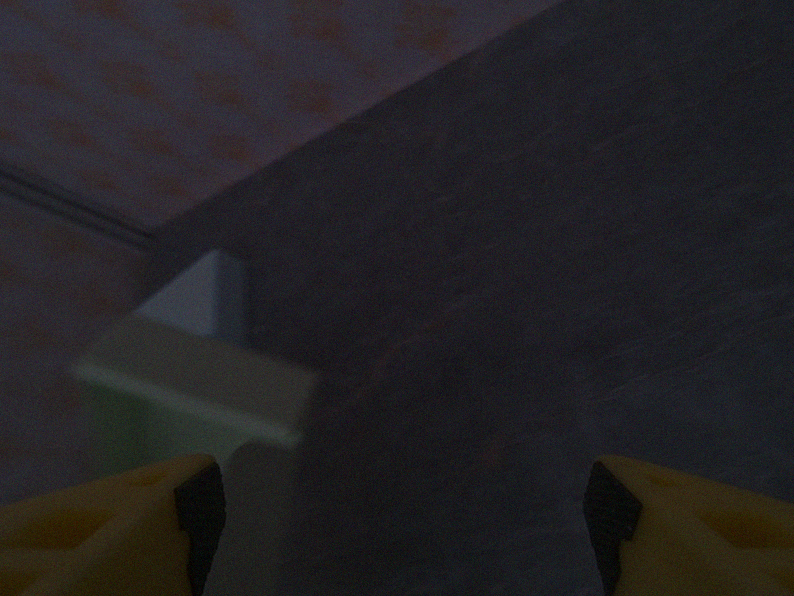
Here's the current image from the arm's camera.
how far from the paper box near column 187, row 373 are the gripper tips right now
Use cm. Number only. 16.0
